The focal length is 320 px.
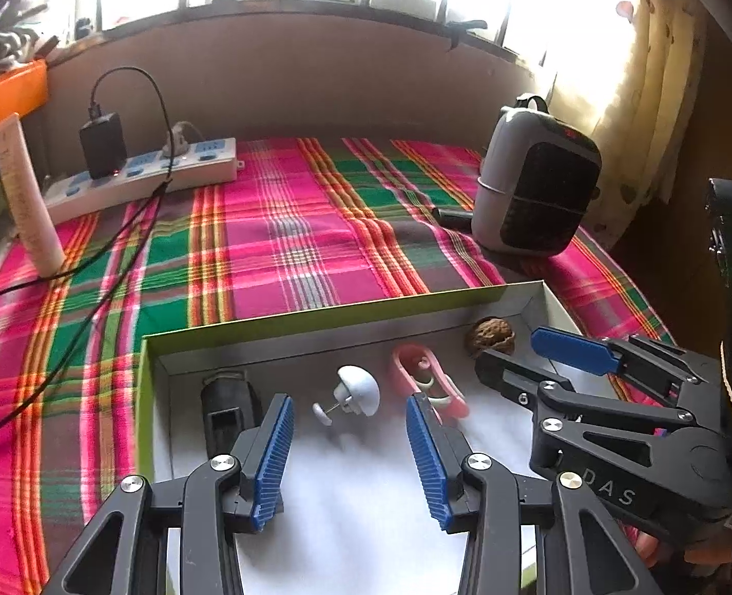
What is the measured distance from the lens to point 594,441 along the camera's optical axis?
7.5 centimetres

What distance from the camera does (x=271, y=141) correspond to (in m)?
0.384

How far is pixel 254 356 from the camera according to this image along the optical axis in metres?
0.152

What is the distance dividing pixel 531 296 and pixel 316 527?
0.643 ft

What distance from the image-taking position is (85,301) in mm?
162

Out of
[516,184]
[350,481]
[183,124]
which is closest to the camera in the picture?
[350,481]

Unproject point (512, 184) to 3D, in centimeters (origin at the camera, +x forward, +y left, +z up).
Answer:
(21.7, -11.4, 8.9)

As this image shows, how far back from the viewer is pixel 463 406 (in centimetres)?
14.5

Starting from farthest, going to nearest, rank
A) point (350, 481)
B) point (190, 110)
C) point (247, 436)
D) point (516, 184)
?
point (190, 110) → point (516, 184) → point (350, 481) → point (247, 436)

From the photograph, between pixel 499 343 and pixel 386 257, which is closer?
pixel 499 343

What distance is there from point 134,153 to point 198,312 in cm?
39.7

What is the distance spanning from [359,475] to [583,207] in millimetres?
284

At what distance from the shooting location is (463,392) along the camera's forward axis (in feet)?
0.547

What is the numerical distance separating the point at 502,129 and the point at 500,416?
20.4cm

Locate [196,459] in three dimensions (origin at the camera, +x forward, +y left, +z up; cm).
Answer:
(11.6, 7.7, -7.3)

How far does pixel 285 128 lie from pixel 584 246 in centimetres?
46.8

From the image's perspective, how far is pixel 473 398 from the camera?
16.5 centimetres

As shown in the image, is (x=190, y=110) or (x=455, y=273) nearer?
(x=455, y=273)

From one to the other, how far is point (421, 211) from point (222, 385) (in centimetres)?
24.4

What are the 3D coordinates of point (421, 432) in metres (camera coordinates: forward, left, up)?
(0.095, -0.018, -0.043)

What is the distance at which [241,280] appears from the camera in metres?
0.198

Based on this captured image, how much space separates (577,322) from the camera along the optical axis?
23.2 cm

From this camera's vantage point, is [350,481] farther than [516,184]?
No
